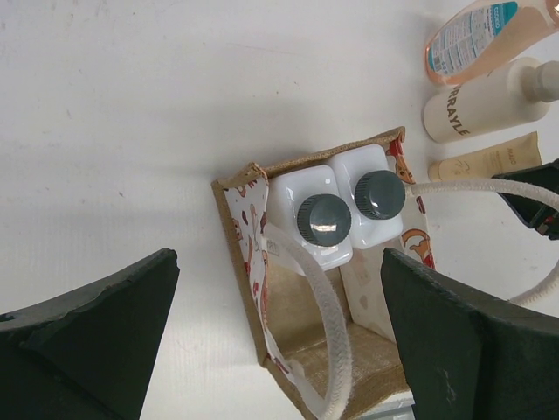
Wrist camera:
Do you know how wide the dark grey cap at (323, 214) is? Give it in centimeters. Best guess: 3.6 centimetres.
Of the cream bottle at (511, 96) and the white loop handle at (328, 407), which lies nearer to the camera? Looks like the white loop handle.
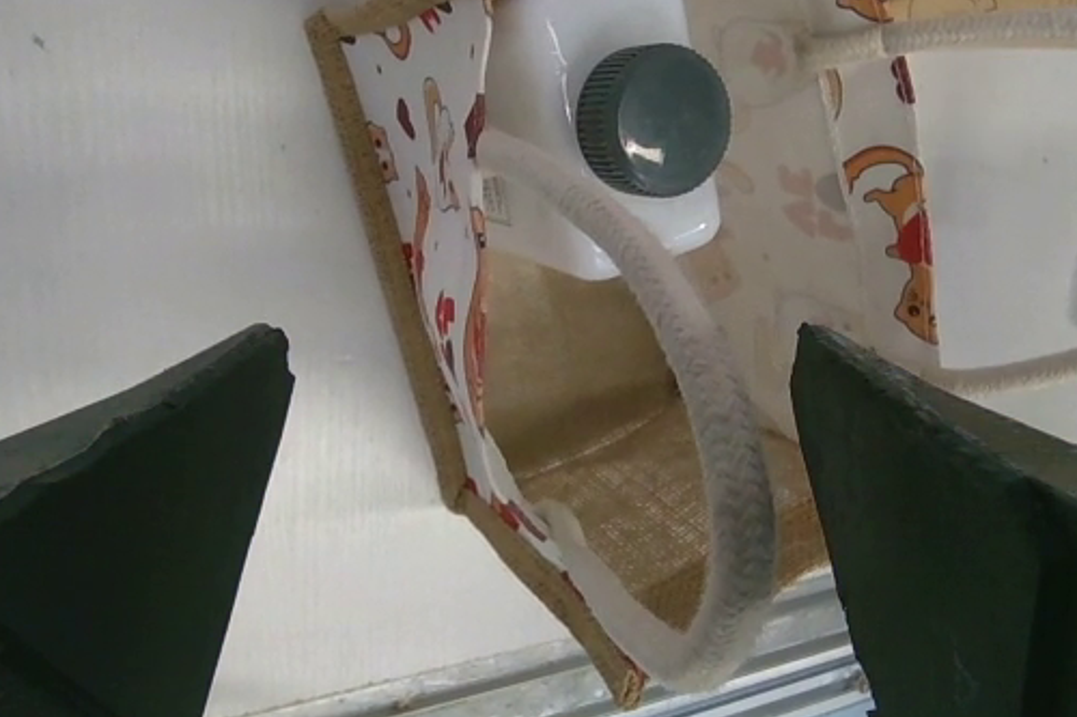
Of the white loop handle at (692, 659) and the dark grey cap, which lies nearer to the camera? Looks like the white loop handle.
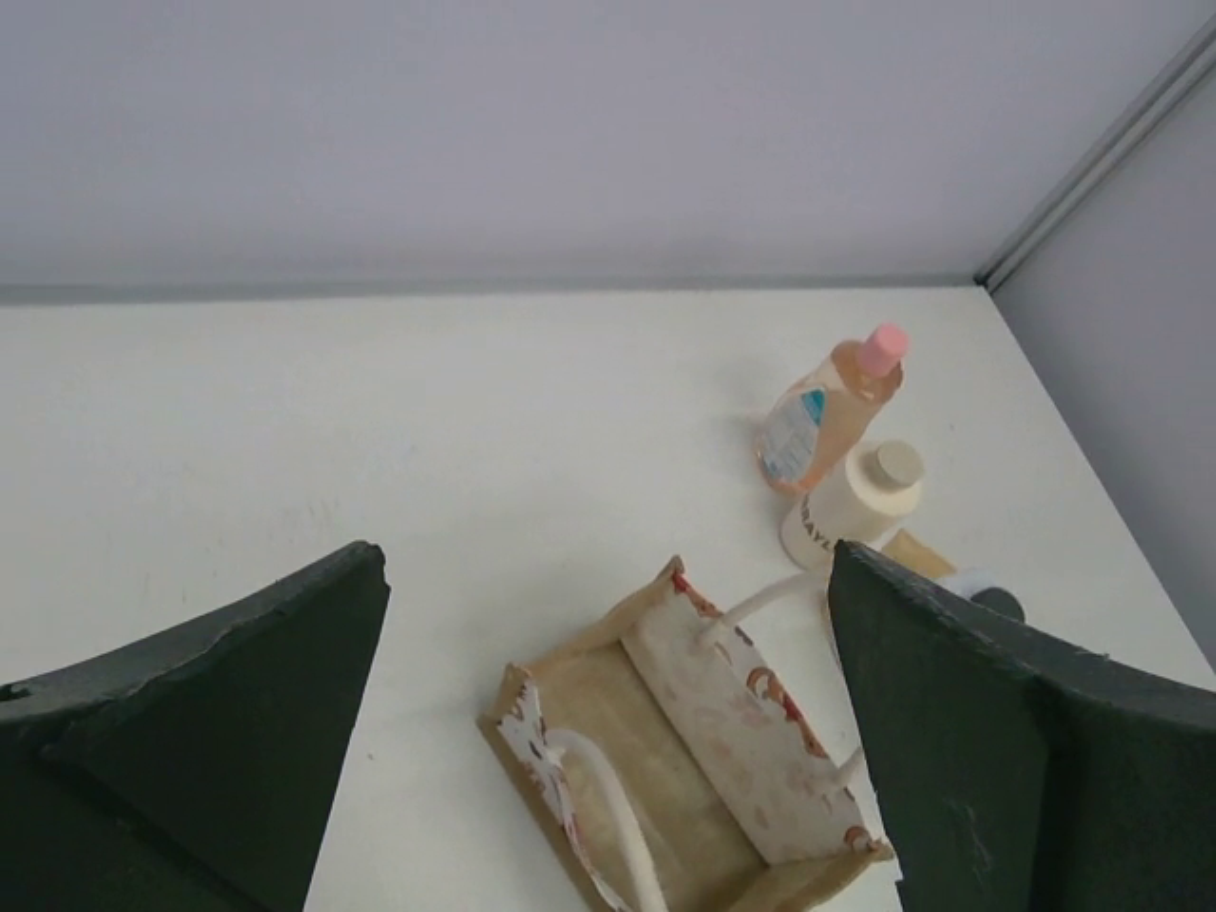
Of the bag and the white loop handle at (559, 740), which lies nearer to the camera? Looks like the white loop handle.
